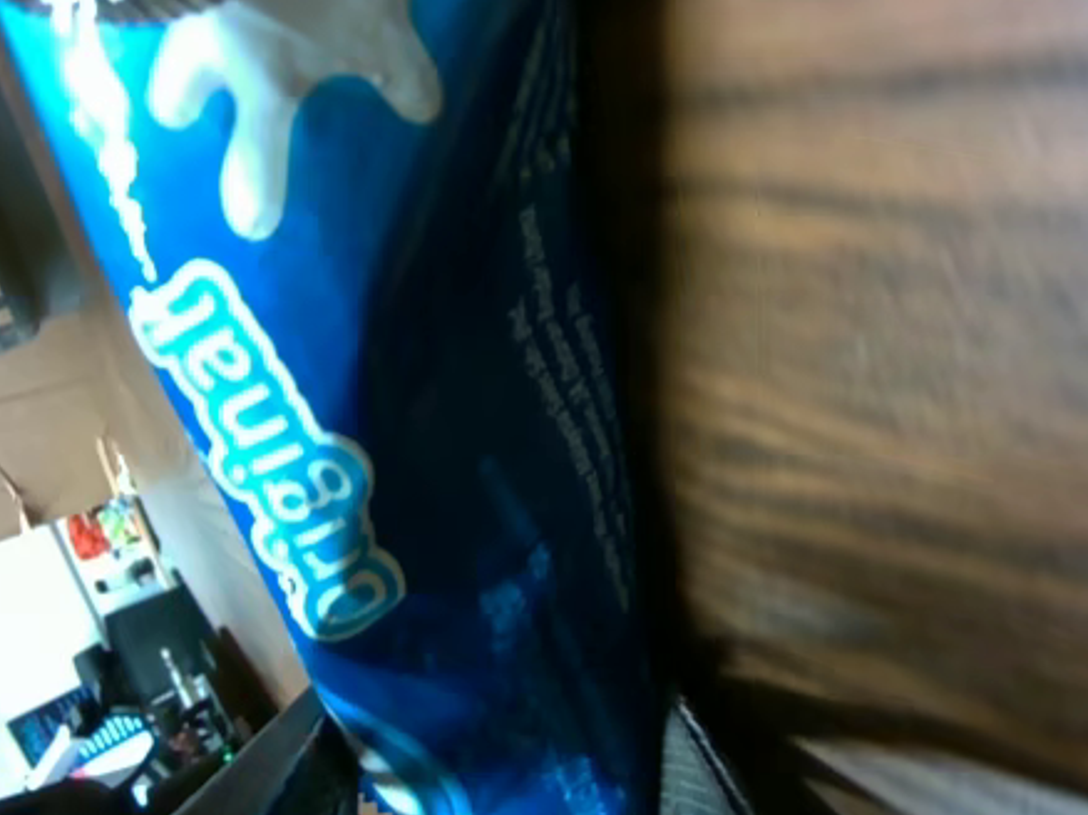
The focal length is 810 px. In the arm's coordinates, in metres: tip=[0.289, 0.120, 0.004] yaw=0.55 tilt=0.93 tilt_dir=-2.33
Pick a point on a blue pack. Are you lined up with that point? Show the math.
Blue pack: at (309, 135)
Where the gripper would land if it went straight down: (507, 717)
Error right in the image ≈ -0.006 m
Error up in the image ≈ 0.068 m
Image right, in the arm's axes = (cos(yaw), sin(yaw)) = (cos(0.55), sin(0.55)) = (0.853, 0.523)
Image up, in the arm's axes = (-sin(yaw), cos(yaw)) = (-0.523, 0.853)
Move = error right * image right + error up * image up = -0.006 * (0.853, 0.523) + 0.068 * (-0.523, 0.853) = (-0.041, 0.055) m
New position = tip + move = (0.289, 0.120) + (-0.041, 0.055) = (0.248, 0.175) m
Distance to move = sqrt((-0.041)^2 + 0.055^2) = 0.069 m
Lined up (within 0.02 m)? 0.069 >= 0.02, so no
